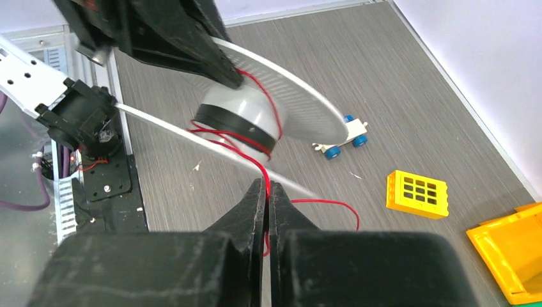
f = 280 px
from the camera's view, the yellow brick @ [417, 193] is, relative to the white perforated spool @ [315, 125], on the right.
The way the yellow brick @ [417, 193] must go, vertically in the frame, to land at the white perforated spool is up.
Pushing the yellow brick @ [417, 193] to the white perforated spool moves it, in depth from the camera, closer
